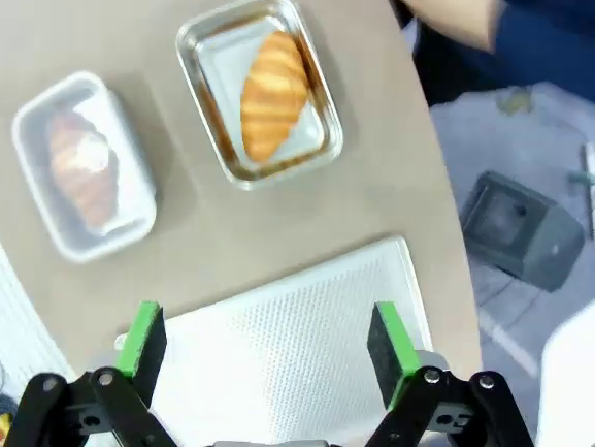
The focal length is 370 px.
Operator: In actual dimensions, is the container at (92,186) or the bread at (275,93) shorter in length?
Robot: bread
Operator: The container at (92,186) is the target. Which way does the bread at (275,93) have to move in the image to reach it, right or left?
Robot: left
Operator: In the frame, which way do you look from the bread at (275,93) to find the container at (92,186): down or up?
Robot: down
